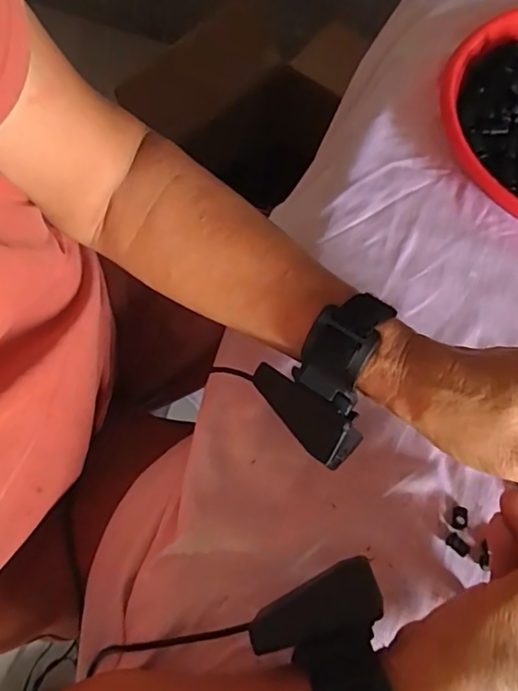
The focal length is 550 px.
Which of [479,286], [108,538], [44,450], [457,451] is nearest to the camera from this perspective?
[457,451]

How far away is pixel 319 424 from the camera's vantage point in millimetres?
313

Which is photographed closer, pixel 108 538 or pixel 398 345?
pixel 398 345

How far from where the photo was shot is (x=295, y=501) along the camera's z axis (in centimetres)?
34.5

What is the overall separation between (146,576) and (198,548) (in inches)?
1.43

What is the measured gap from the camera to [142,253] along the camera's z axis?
34.4 cm

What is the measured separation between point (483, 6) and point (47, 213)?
1.426 feet

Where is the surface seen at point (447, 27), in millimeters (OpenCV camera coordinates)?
(170, -286, 496)

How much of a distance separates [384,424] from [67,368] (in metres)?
0.204

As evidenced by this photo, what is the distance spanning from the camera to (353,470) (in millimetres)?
356

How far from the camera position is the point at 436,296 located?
0.406 meters

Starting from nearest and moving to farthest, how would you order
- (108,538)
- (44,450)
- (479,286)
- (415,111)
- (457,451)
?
(457,451) → (44,450) → (108,538) → (479,286) → (415,111)

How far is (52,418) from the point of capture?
324mm

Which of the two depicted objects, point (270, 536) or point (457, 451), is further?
point (270, 536)

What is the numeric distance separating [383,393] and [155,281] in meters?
0.163

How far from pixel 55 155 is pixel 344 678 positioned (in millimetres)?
297

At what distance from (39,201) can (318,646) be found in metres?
0.287

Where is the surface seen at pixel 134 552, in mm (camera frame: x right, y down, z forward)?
(-81, 135, 358)

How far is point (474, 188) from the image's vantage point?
1.430 feet

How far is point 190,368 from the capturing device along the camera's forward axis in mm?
489

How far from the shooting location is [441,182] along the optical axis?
443 millimetres

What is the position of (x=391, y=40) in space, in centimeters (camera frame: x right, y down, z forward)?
(12.2, -28.0, 50.5)

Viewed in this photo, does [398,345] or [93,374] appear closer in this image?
[398,345]
